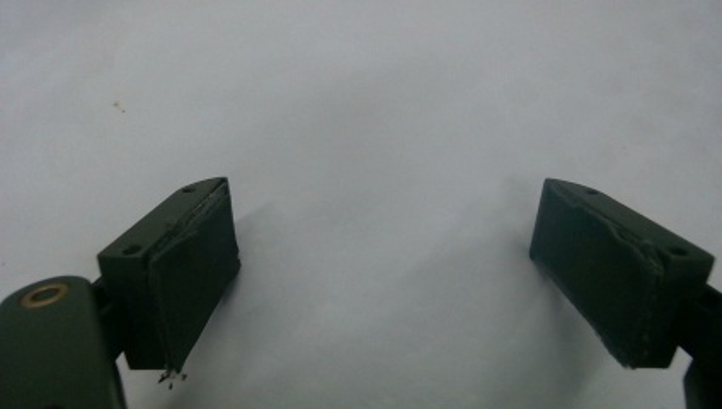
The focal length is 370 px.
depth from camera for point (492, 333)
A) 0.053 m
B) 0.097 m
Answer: B
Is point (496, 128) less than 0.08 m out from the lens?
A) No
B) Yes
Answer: A
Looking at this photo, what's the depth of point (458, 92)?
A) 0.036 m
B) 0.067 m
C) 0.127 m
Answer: C
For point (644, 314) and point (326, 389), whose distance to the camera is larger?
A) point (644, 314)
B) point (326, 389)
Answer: B
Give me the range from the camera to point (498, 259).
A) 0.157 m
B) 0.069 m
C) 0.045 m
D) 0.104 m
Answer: D
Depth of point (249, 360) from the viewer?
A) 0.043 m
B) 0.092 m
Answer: B
